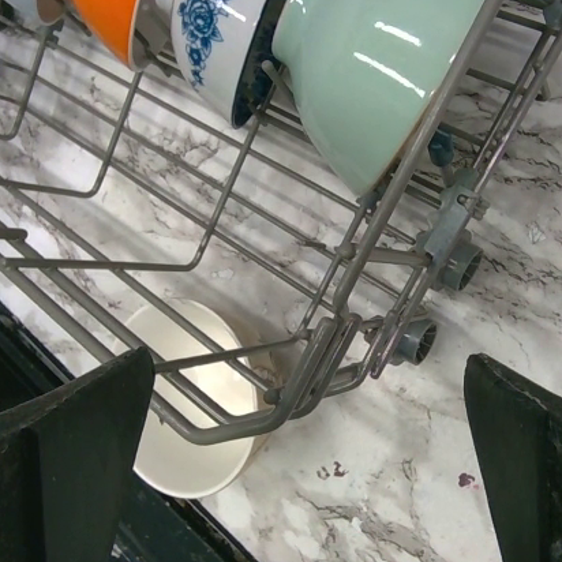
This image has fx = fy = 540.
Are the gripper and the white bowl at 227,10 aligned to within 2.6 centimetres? no
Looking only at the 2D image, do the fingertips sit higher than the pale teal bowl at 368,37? No.
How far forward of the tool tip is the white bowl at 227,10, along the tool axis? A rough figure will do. The white bowl at 227,10 is 14 centimetres ahead.
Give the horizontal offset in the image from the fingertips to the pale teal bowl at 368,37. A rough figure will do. 2 centimetres right.
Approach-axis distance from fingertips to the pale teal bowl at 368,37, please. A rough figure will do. Looks like 11 centimetres.
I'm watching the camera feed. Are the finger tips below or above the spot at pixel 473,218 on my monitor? The finger tips appear below the spot at pixel 473,218 in the image.
